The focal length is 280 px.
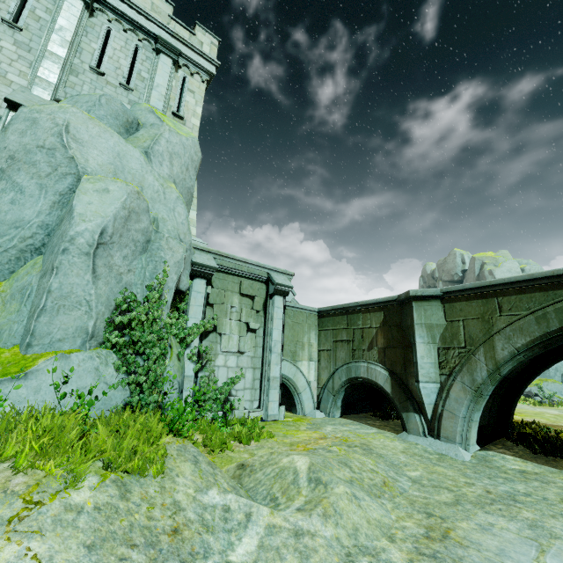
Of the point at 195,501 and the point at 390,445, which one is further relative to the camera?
the point at 390,445

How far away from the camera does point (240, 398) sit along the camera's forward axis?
10.3 metres

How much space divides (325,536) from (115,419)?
346 cm

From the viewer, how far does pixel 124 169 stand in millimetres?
8125

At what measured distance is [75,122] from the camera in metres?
7.36

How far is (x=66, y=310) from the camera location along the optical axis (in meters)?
5.77

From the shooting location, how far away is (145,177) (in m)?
8.60

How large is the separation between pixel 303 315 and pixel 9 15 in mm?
14531

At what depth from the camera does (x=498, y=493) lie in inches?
225

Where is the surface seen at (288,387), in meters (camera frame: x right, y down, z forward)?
(0.33, 4.62, 12.26)

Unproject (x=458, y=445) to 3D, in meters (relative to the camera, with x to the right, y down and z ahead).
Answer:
(5.16, 4.78, 8.20)

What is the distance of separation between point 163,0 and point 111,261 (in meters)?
13.0

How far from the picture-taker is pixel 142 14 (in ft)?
37.0

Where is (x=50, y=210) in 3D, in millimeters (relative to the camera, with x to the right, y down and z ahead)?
(-5608, -1720, 6836)

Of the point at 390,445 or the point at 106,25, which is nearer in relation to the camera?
the point at 390,445

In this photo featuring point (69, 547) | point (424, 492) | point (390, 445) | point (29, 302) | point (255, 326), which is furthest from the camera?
point (255, 326)

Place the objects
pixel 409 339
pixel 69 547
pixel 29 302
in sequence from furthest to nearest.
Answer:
pixel 409 339 > pixel 29 302 > pixel 69 547

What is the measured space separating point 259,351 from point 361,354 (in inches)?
164

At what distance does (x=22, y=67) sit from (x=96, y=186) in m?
6.03

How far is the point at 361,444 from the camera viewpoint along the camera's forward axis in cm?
833

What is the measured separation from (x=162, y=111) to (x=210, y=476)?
12375 mm

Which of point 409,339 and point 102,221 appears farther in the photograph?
point 409,339

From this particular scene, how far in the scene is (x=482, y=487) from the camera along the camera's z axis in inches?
235
